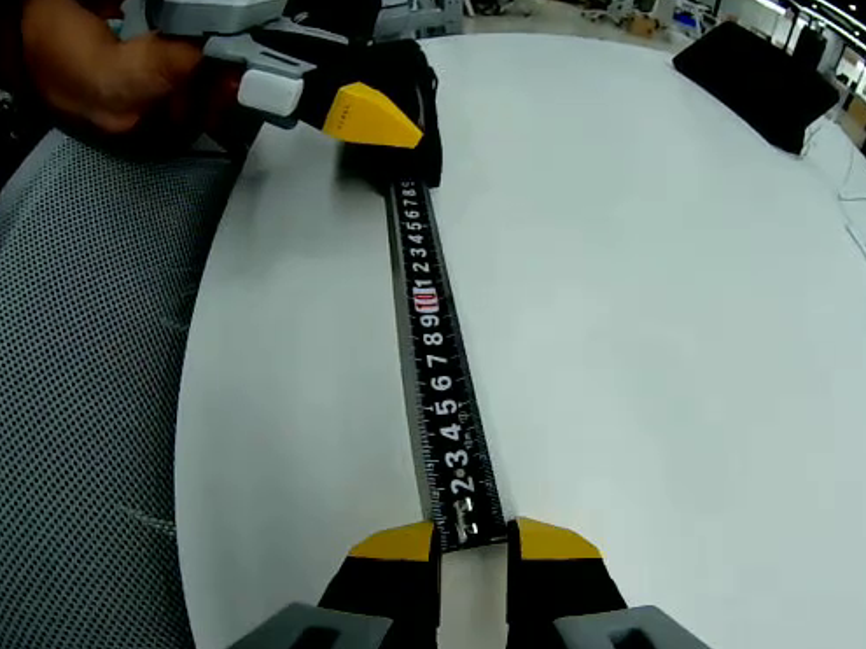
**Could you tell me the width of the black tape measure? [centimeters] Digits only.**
2.5

